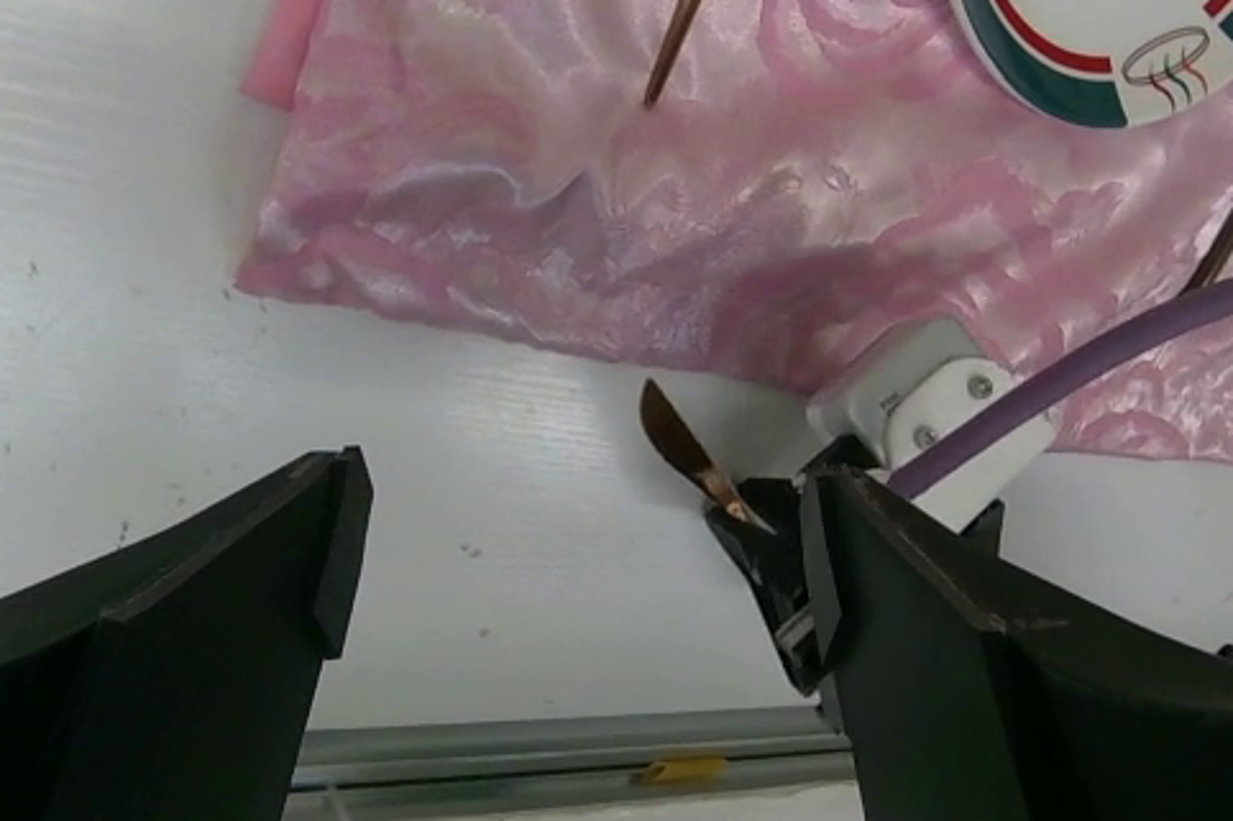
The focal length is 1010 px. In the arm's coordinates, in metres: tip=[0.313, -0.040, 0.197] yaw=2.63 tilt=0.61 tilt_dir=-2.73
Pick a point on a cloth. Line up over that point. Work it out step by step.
Cloth: pixel (832, 182)
Going straight down, the gripper lands at: (378, 213)
Gap right in the picture ≈ 0.157 m
Gap up in the picture ≈ -0.005 m (measured parallel to the ground, though from here the point appears above the landing spot)
Picture right, in the arm's axes = (cos(yaw), sin(yaw)) = (cos(2.63), sin(2.63)) = (-0.872, 0.490)
Picture up, in the arm's axes = (-sin(yaw), cos(yaw)) = (-0.490, -0.872)
Move = gap right × picture right + gap up × picture up = 0.157 × (-0.872, 0.490) + (-0.005) × (-0.490, -0.872) = (-0.134, 0.081) m
Target = tip + move = (0.313, -0.040) + (-0.134, 0.081) = (0.179, 0.041) m
Length of the move = √((-0.134)² + 0.081²) = 0.157 m
Lined up to begin with (within 0.02 m)? 0.157 ≥ 0.02, so no
